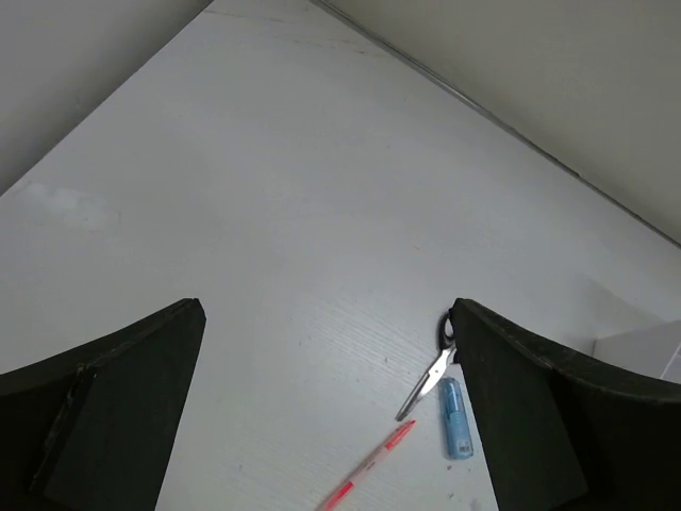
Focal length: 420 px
Seen from the camera, the point at (213,101) lies at a depth of 501 mm.
The depth of the point at (53,430) is 74 mm.
Between the point at (572,119) and the point at (183,305), the object deeper in the scene is the point at (572,119).
Of the point at (25,265) and the point at (432,136), the one in front from the camera's view is the point at (25,265).
Measured from the camera, the point at (642,299) is 623 mm away.
The actual distance between the point at (642,299) and the point at (213,101) is close to 670 mm.
Taking depth into account, the point at (432,136) and the point at (572,119) are 218 mm apart.
